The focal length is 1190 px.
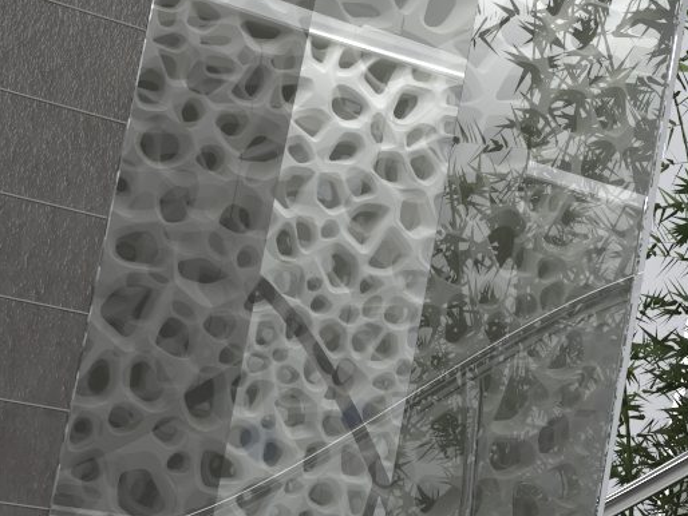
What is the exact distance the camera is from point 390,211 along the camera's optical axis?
180 cm

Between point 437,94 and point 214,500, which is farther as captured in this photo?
point 437,94

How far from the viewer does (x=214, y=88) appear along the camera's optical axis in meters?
1.71

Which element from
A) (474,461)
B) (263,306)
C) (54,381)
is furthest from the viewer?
(474,461)

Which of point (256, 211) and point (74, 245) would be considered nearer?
point (74, 245)

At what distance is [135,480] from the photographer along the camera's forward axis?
1628mm

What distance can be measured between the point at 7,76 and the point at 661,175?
375 inches

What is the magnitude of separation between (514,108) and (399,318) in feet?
1.28

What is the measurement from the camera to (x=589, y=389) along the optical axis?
1.92 m

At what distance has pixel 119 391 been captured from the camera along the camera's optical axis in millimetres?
1627

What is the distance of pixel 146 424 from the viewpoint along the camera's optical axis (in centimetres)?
164

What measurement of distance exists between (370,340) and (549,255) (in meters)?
0.34

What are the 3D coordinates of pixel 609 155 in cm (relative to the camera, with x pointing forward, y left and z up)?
(196, -44, 17)

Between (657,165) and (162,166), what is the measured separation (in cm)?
85

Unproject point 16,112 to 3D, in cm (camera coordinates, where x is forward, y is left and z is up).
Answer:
(160, 43, 19)

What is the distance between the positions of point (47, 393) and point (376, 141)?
0.61 meters

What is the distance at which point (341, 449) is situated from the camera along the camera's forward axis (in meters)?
1.75

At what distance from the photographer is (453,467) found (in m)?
1.82

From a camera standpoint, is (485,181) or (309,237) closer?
(309,237)

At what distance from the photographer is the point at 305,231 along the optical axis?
175 cm

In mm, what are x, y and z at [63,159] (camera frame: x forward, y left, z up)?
(1617, 375, 130)

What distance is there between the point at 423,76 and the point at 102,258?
1.87 feet

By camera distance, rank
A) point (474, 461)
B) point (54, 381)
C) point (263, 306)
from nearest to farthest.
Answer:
point (54, 381) → point (263, 306) → point (474, 461)
